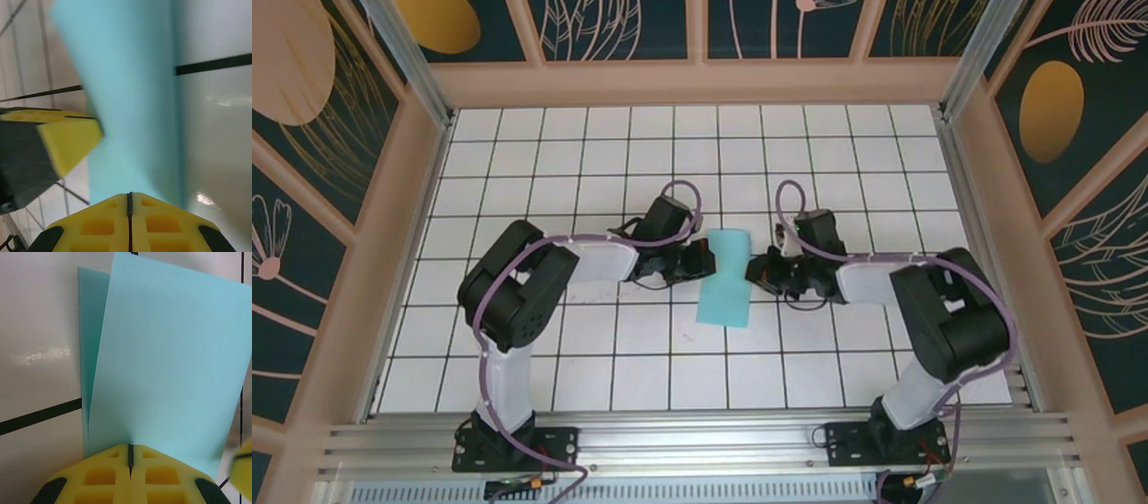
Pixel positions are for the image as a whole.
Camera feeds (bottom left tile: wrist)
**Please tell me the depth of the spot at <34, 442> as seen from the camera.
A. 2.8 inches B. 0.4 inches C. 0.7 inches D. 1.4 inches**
A

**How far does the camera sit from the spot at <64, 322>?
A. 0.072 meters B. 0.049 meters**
A

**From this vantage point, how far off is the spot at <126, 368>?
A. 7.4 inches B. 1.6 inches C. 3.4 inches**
C

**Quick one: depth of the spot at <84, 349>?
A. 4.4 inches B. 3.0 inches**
B

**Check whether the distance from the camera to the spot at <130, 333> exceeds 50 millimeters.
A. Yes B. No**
A

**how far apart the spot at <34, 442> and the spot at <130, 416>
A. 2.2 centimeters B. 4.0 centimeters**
B

